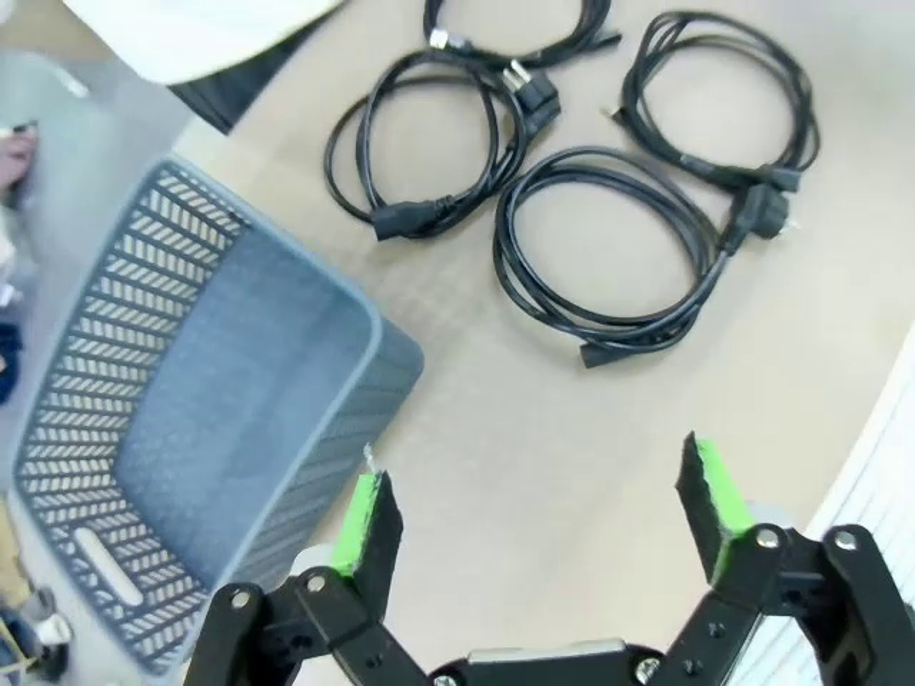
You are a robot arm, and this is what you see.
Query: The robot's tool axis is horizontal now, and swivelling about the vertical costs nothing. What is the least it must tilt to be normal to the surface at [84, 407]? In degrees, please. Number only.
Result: 3
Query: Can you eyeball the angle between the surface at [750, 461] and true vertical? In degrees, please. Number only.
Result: 90
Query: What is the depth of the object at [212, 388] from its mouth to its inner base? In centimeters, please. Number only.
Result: 12
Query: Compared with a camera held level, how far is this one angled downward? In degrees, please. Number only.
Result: 77
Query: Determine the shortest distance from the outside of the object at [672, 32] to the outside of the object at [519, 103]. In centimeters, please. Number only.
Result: 4
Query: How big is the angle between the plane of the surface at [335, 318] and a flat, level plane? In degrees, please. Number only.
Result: 1
